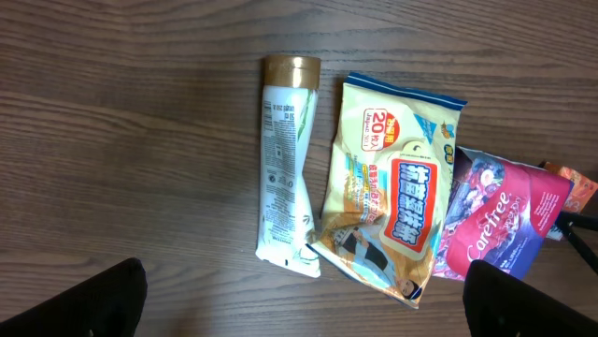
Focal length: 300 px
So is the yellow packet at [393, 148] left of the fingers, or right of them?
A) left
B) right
B
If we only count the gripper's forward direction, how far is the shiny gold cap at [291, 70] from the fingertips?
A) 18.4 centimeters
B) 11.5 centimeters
A
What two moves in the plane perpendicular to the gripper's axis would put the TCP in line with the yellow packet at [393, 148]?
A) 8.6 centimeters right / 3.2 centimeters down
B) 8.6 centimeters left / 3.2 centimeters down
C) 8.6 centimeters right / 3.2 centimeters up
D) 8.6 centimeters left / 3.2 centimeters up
A
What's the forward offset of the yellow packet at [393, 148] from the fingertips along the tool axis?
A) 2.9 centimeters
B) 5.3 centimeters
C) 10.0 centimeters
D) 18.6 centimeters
D
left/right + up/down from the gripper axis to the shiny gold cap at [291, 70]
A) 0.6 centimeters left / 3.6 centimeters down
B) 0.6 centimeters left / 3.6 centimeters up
B
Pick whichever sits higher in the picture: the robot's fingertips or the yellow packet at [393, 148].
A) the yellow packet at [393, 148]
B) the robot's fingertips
A
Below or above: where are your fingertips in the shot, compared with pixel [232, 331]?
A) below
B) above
B
